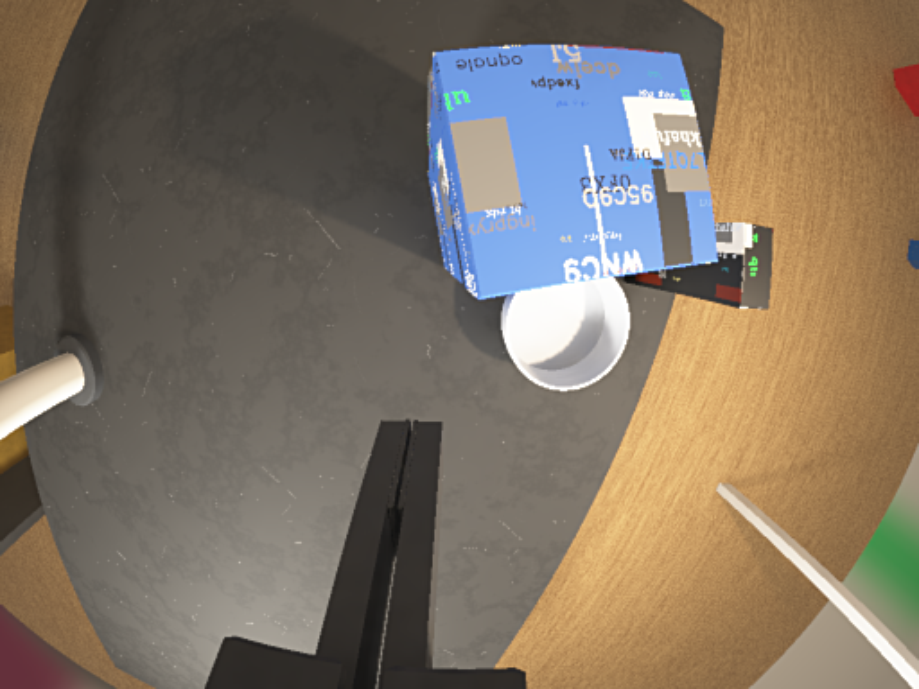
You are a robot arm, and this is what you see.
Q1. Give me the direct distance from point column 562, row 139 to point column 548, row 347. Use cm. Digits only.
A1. 27.0

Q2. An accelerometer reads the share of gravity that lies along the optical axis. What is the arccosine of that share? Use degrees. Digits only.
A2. 14

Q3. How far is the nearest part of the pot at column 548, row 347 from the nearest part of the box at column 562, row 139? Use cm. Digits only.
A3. 0.7

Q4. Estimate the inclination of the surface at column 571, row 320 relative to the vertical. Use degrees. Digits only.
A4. 90

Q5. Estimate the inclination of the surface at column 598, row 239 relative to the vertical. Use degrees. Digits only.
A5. 90

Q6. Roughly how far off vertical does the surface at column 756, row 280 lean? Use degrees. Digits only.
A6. 90

